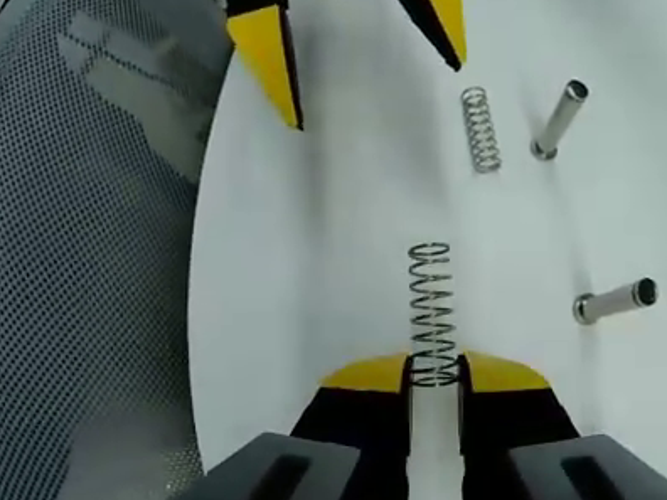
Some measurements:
What distance is the point at (x=482, y=184) from the camera at?
Answer:
0.18 m
What distance separates the point at (x=236, y=63) from the camera?
Answer:
0.24 m
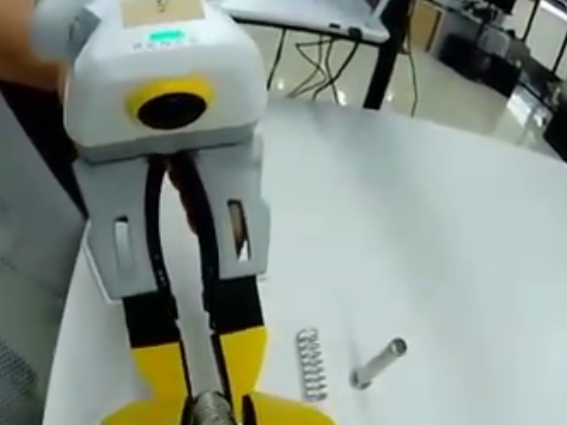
What distance is the point at (x=23, y=40) from the camera at?
Answer:
0.16 m
What distance separates the point at (x=146, y=0) from the camera?
Answer:
0.09 m
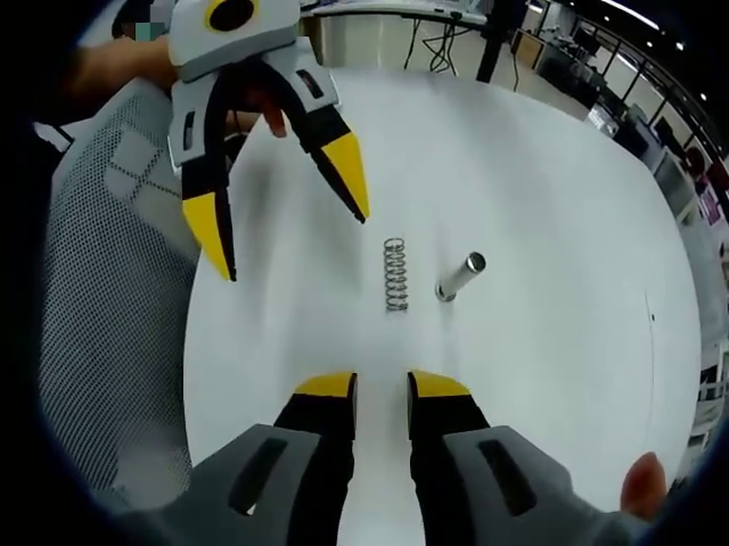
What distance is the point at (x=415, y=134) from the camera at?
Answer:
0.24 m
What distance separates the point at (x=268, y=138) from the camera?
Answer:
0.24 m
